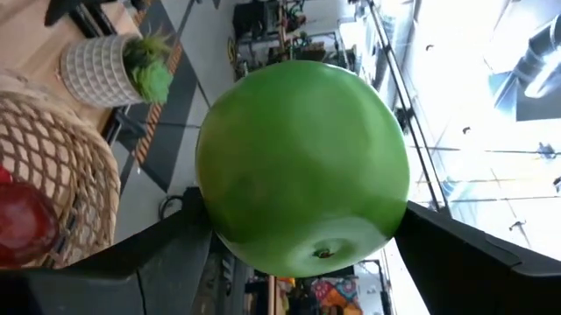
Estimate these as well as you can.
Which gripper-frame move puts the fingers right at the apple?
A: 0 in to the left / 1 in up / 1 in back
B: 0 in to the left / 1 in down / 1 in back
A: 0 in to the left / 1 in up / 1 in back
